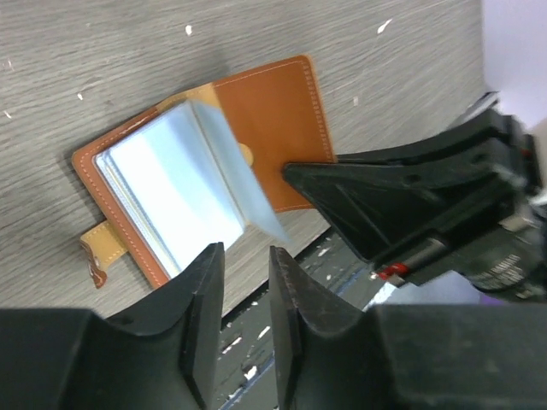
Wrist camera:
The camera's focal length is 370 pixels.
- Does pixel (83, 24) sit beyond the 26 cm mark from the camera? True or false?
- false
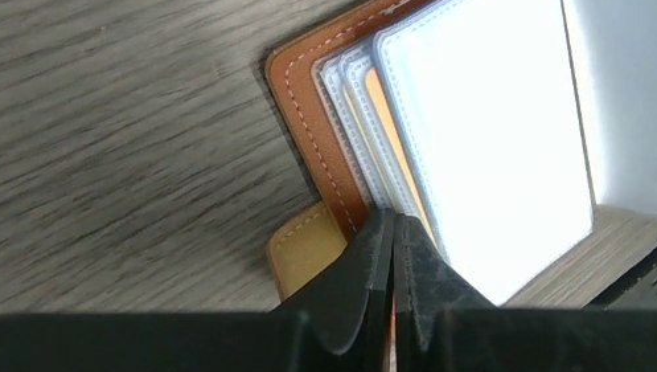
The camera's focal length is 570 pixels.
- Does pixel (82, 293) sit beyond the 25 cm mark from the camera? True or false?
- false
